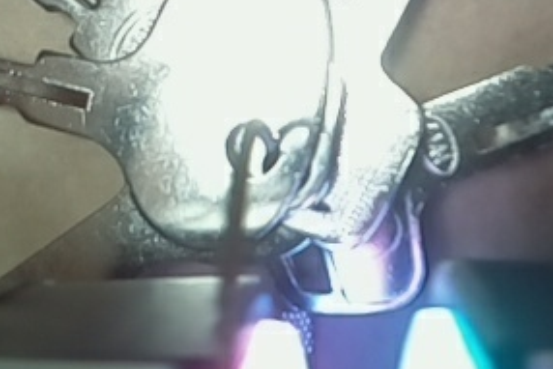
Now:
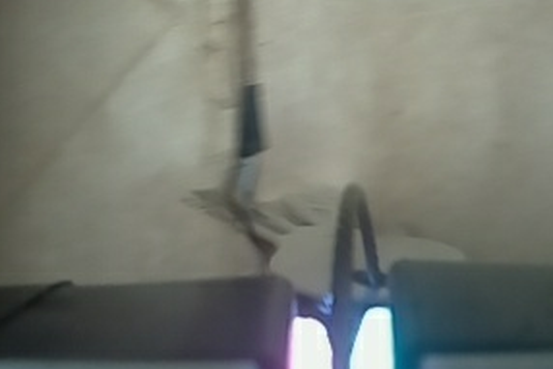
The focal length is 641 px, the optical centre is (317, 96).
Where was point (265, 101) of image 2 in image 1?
out of view
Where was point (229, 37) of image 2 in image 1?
out of view
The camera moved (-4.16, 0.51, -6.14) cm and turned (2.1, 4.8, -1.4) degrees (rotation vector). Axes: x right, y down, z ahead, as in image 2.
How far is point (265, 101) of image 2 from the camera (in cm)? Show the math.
Same point in image 1: out of view, so can't triangulate
Depth ≈ 13.0 cm
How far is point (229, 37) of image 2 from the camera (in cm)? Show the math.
Same point in image 1: out of view, so can't triangulate
Depth ≈ 12.5 cm
